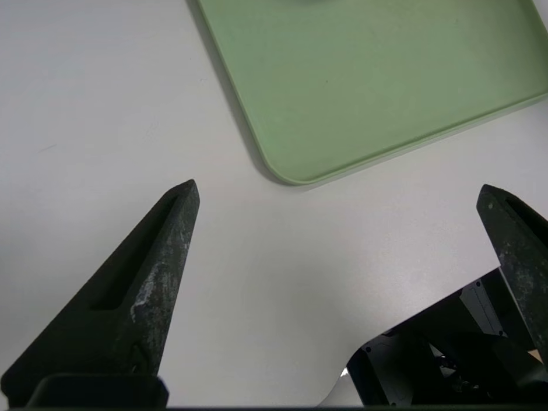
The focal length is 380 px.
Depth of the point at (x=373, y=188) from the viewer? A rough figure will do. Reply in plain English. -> The camera sees the point at (x=373, y=188) at a depth of 34 centimeters.
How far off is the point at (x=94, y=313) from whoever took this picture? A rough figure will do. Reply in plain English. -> The estimated depth of the point at (x=94, y=313) from the camera is 8 centimeters.
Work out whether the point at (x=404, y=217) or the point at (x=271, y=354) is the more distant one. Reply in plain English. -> Between the point at (x=271, y=354) and the point at (x=404, y=217), the one that lies farther from the camera is the point at (x=404, y=217).
